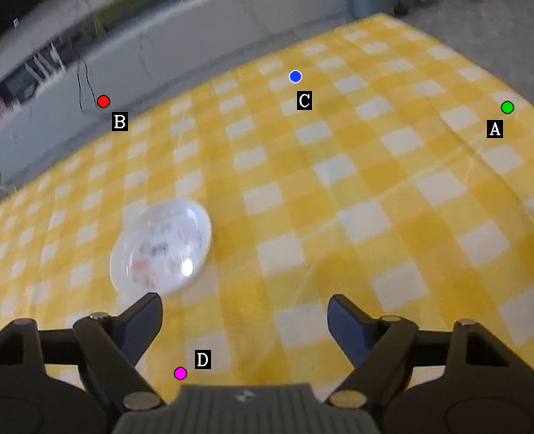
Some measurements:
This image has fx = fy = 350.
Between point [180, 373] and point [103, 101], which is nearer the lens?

point [180, 373]

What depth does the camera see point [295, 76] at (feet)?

1.3 ft

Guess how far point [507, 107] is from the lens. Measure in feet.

0.9 ft

